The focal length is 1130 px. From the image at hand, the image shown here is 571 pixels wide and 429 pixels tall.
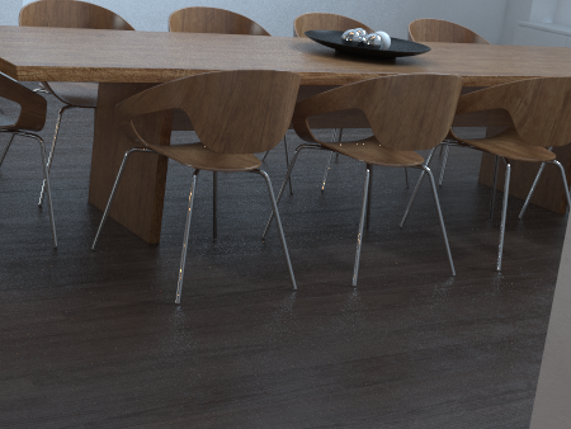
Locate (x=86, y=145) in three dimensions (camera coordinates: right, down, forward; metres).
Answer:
(-1.07, -0.37, 6.02)

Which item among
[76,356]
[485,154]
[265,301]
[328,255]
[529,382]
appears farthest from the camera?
[485,154]

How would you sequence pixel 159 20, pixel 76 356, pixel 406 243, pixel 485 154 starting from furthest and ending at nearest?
pixel 159 20 > pixel 485 154 > pixel 406 243 > pixel 76 356

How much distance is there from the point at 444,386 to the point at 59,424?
4.06 feet

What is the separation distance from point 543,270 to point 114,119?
6.35 ft

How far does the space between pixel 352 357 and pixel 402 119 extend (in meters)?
1.06

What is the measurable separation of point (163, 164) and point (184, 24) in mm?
1374

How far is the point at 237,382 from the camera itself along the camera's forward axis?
3.39 meters

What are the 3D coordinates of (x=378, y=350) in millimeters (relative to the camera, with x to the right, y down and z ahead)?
(305, 447, 3773)

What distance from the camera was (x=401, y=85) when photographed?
13.9 ft

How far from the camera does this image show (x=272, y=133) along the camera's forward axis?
4036 millimetres

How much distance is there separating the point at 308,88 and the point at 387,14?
170 inches

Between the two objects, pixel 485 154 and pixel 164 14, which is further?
pixel 164 14

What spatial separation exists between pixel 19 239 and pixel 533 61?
112 inches

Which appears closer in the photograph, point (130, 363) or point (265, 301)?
point (130, 363)

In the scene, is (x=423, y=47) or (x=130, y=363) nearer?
(x=130, y=363)

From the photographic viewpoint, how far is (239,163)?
13.6 feet

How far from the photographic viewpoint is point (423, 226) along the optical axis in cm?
532

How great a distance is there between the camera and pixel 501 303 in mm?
4398

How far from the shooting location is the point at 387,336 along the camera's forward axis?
3.91 metres

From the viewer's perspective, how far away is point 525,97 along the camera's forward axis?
4.69 metres

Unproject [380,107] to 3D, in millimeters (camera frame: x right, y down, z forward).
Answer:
(357, -407, 4275)

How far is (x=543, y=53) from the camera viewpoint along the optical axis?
6.19 meters
